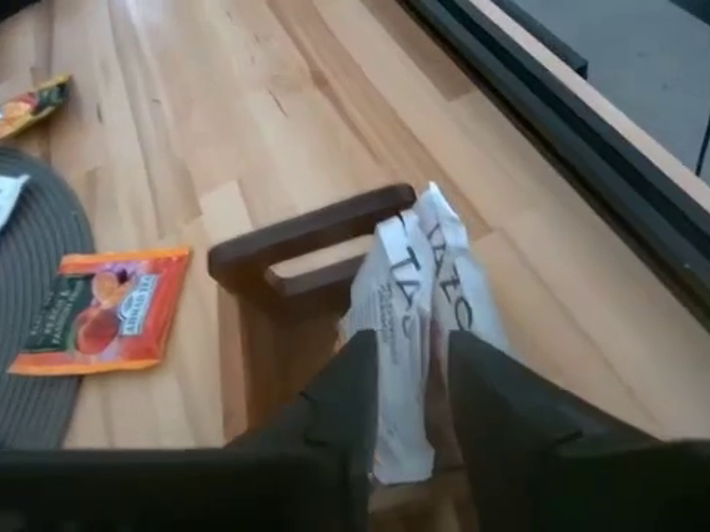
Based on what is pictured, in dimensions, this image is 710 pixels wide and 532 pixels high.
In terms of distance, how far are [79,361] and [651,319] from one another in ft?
0.789

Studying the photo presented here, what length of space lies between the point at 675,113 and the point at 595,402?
1255 millimetres

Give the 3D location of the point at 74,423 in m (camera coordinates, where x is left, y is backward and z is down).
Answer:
(0.124, -0.214, 0.070)

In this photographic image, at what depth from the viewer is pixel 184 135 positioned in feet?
0.949

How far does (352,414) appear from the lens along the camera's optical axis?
0.218ft

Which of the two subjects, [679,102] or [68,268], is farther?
[679,102]

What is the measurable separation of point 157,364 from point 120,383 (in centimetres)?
1.9

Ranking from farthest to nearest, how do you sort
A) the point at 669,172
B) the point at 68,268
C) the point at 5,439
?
the point at 68,268 > the point at 5,439 > the point at 669,172

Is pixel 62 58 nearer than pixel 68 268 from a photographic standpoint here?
No

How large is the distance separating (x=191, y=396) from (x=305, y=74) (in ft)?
0.628

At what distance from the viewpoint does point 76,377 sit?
22.2 cm

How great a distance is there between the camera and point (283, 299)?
0.171 metres

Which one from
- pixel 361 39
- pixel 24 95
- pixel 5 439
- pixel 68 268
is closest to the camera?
pixel 5 439

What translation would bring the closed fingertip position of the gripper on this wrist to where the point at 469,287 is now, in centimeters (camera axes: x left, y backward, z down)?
(-1.2, 0.0, -1.4)

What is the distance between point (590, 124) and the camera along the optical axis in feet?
0.634

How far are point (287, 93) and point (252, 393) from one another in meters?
0.193

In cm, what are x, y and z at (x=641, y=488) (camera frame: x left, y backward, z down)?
(-2.7, -4.3, 2.1)

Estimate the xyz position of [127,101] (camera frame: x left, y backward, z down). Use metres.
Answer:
(0.151, -0.323, -0.110)

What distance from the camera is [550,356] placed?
0.558ft

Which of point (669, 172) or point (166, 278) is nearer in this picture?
point (669, 172)

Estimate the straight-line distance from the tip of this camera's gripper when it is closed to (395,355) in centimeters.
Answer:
0.9

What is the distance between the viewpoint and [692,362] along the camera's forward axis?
0.510 feet

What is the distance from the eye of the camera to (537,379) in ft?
0.259

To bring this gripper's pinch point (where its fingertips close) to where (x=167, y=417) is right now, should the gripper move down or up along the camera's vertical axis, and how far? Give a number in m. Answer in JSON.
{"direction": "down", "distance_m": 0.044}

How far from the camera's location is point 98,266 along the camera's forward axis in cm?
25.3

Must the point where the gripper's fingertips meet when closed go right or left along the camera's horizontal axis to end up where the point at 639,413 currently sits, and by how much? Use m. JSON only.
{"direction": "right", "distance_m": 0.080}

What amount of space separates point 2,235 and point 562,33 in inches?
58.25
